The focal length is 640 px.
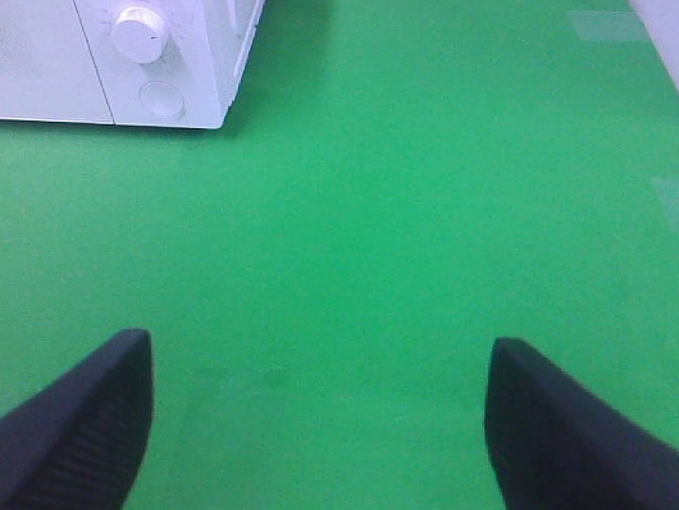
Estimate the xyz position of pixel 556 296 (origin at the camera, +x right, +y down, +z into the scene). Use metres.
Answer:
(0.144, 0.027, 0.433)

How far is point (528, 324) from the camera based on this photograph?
1.377 feet

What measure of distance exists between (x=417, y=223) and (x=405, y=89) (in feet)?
0.54

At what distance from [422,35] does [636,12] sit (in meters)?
0.23

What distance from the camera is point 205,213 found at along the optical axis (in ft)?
1.57

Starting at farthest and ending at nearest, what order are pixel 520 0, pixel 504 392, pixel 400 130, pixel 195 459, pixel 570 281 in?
pixel 520 0
pixel 400 130
pixel 570 281
pixel 195 459
pixel 504 392

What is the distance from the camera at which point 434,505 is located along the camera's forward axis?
35.0cm

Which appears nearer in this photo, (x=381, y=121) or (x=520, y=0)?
(x=381, y=121)

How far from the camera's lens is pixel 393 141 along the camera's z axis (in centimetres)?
53.1

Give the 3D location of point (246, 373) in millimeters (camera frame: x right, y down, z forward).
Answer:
(-57, 72, 397)

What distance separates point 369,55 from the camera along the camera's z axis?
2.000 ft

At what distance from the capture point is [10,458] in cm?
7.4

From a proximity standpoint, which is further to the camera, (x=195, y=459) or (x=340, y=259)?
(x=340, y=259)

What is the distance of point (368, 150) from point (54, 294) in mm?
260

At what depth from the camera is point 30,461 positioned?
73 mm

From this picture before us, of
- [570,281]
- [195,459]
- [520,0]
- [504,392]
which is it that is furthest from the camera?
[520,0]

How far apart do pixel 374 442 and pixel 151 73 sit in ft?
1.02

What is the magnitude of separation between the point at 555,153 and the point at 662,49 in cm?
19.8

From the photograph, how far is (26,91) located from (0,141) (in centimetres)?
5.7

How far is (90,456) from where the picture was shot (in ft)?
0.29

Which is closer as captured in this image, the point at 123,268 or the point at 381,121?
the point at 123,268

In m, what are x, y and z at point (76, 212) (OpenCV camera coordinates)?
(-0.198, -0.032, 0.480)

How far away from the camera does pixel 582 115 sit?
1.810 ft
